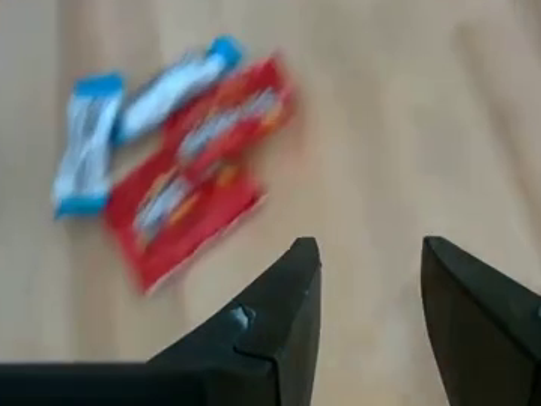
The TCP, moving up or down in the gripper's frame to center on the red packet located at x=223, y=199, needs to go 4.7 centimeters down.
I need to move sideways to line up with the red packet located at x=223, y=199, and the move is 7.3 centimeters left.
